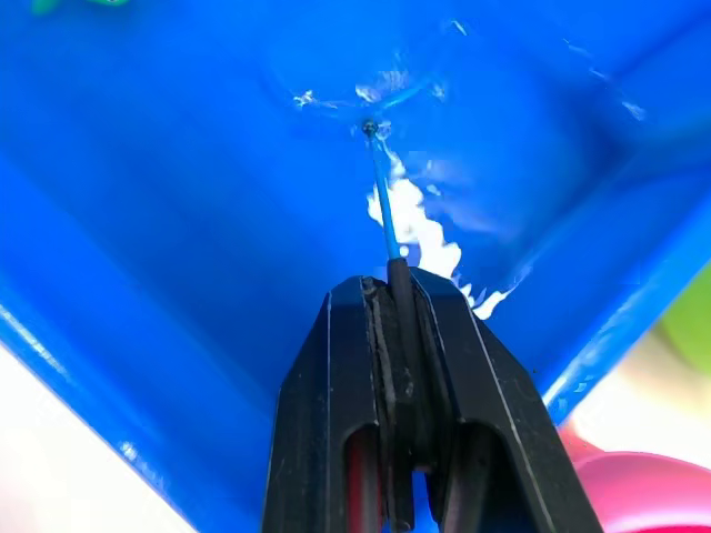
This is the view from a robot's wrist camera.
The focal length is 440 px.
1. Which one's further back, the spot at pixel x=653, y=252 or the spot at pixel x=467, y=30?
spot at pixel x=467, y=30
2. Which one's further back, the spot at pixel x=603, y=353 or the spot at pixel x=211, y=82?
spot at pixel x=211, y=82
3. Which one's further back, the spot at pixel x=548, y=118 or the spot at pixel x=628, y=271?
spot at pixel x=548, y=118
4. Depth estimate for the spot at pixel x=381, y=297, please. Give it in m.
0.081
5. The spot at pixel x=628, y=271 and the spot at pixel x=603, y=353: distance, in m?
0.023
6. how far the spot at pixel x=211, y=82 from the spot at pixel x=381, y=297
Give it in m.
0.120
